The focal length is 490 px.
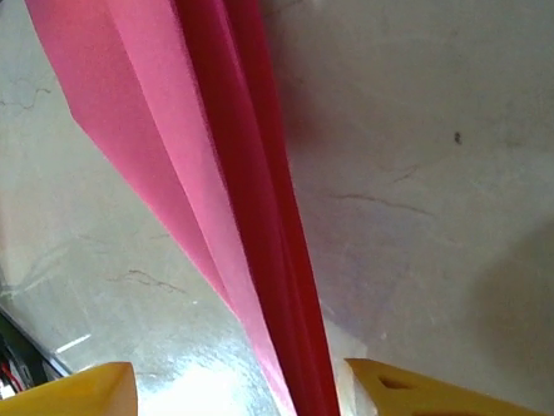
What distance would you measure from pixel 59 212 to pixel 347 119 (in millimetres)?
149

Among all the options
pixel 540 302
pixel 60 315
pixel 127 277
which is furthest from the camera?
pixel 60 315

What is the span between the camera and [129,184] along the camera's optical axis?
0.140m

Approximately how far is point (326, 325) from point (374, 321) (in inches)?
0.50

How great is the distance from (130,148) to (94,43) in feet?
0.093

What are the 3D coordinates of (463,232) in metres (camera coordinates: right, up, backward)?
(0.027, -0.004, -0.074)

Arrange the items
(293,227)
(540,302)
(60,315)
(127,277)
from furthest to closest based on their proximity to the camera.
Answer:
1. (60,315)
2. (127,277)
3. (293,227)
4. (540,302)

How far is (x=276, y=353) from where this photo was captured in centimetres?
9.1

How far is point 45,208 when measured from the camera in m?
0.202

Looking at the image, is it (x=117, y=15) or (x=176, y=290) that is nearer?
(x=117, y=15)

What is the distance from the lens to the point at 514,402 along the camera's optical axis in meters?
0.079

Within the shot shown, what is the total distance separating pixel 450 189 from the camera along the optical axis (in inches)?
2.88

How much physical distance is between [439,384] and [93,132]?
114 mm

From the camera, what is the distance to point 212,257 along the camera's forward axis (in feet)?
0.374

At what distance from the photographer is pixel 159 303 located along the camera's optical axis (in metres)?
0.155

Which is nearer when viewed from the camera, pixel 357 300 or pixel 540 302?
pixel 540 302

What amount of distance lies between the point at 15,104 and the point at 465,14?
0.577ft

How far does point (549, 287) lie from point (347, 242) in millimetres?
32

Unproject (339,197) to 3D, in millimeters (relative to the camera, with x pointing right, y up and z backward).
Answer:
(11, 2, -88)

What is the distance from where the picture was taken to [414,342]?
0.289ft

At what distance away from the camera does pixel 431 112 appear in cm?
7.1

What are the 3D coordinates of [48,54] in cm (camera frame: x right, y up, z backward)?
(-7.1, 4.8, -14.5)
